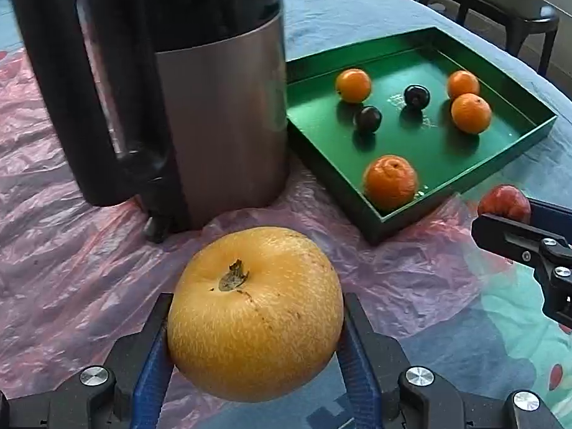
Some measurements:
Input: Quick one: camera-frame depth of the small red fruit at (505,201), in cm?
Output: 17 cm
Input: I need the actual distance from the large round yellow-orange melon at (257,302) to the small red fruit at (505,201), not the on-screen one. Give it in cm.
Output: 15 cm
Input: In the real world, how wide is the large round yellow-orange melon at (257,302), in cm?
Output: 5 cm
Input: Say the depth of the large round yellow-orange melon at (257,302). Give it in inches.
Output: 4 in
